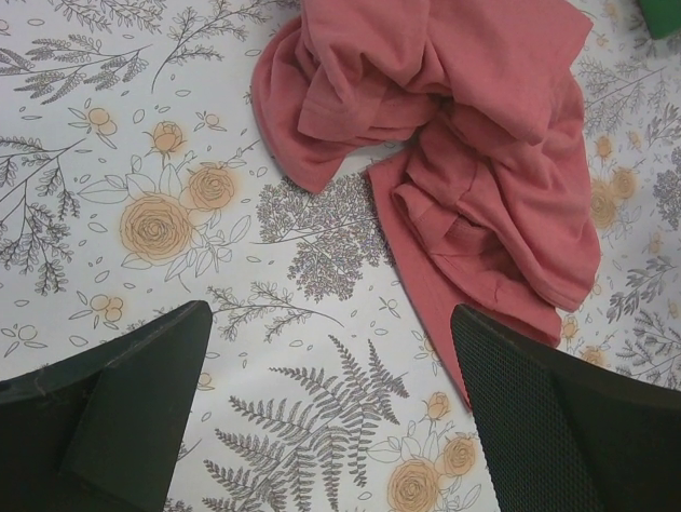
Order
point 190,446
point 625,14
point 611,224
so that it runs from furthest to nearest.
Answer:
1. point 625,14
2. point 611,224
3. point 190,446

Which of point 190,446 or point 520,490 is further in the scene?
point 190,446

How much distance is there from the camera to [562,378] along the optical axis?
0.269 ft

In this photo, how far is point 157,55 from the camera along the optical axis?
25.7cm

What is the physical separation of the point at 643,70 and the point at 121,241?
19.72 inches

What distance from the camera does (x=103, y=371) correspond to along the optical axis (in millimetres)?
84

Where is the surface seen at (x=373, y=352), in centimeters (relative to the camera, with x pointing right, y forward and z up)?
(2.2, 28.4, -6.5)

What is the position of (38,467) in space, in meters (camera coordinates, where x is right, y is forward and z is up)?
(-0.047, 0.063, -0.033)

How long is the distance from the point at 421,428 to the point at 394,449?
0.080 feet

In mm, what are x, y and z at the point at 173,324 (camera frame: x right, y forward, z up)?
(-47, 117, -19)

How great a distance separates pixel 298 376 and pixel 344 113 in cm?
15.9

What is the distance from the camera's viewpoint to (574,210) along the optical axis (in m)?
0.301

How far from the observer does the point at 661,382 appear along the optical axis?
38.2cm

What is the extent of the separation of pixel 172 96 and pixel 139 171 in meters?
0.051

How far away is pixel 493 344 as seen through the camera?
0.362ft

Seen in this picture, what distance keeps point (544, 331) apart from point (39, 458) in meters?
0.314

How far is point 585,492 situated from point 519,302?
254 millimetres

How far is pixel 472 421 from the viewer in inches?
12.03

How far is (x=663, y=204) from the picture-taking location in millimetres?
413

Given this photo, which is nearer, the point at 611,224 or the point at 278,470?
the point at 278,470

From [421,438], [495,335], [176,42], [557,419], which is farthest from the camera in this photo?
[421,438]

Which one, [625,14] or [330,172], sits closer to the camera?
[330,172]

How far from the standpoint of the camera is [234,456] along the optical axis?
0.801ft
